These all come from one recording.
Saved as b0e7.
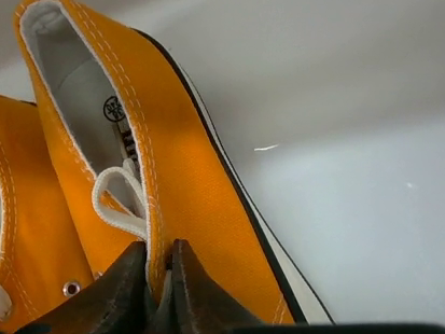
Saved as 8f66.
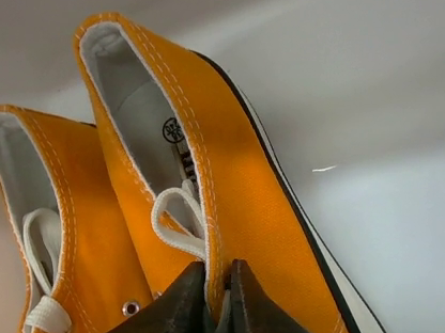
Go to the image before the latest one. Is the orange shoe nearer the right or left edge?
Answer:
left
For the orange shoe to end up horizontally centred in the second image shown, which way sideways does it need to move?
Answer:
right
